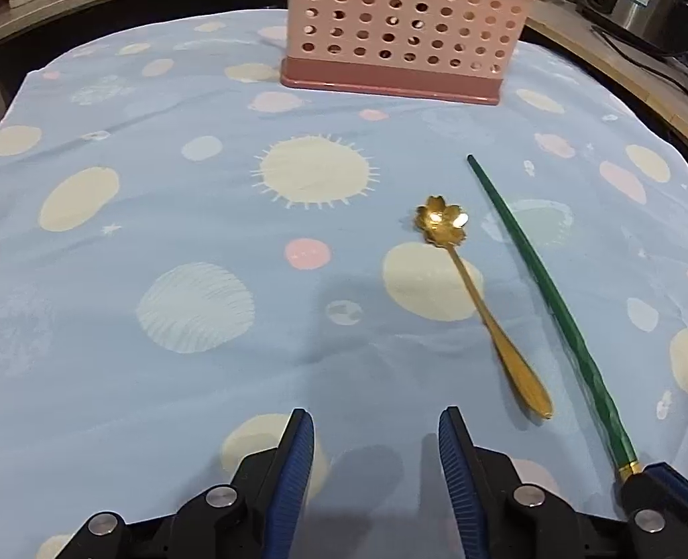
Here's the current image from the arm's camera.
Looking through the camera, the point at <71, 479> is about 112 mm away.
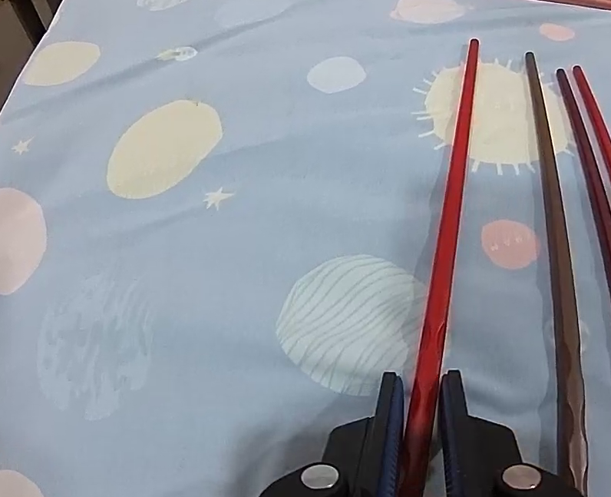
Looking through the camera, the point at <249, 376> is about 134 mm away.
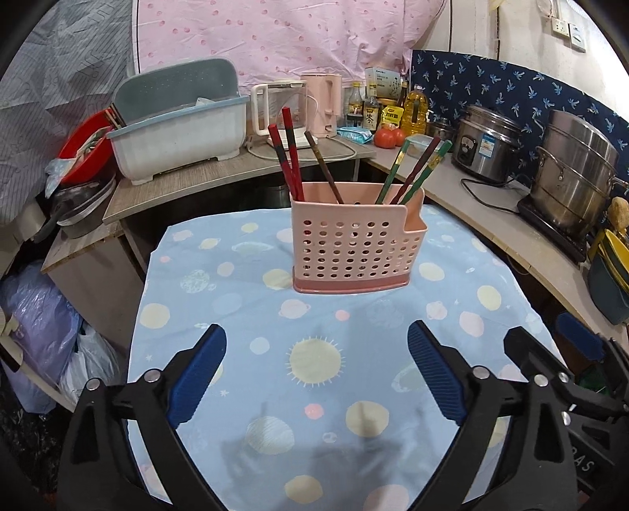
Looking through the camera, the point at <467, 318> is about 315 mm away.
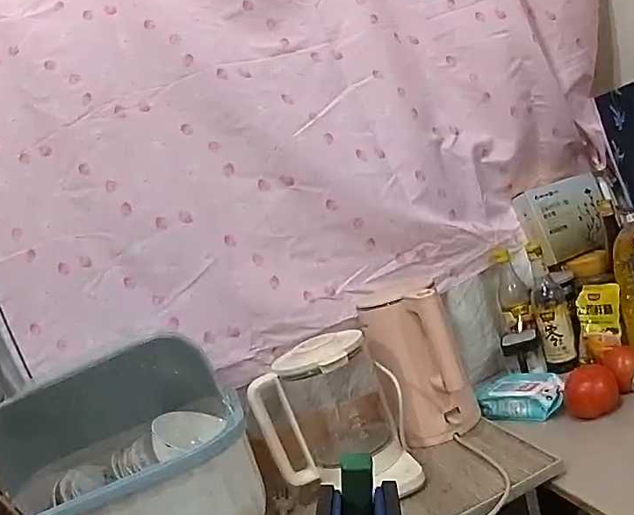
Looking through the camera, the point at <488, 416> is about 881 mm away.
